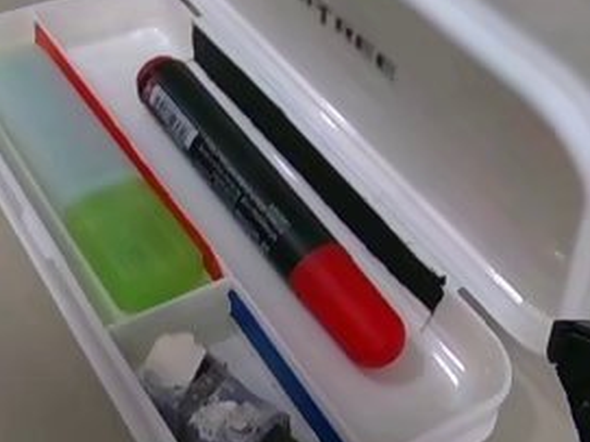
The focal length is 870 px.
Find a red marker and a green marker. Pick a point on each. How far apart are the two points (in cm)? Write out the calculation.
Red marker: pixel (290, 236), depth: about 23.9 cm
Green marker: pixel (142, 255), depth: about 23.0 cm
Gap in the image plane: about 4.1 cm
Depth gap = 23.9 - 23.0 = 0.9 cm
Total distance = sqrt(gap in the image plane^2 + depth gap^2) = sqrt(4.1^2 + 0.9^2) = 4.2 cm
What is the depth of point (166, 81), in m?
0.277
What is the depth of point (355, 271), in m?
0.232
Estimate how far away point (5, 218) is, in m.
0.269
